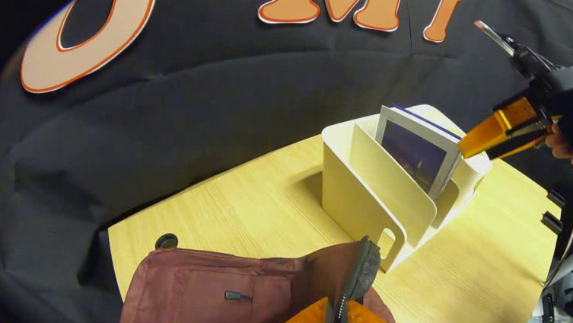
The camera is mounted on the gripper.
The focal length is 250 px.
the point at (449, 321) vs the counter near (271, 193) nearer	The point at (449, 321)
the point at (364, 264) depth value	5.6 inches
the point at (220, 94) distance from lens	16.7 inches
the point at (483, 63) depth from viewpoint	33.3 inches
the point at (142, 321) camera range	8.3 inches
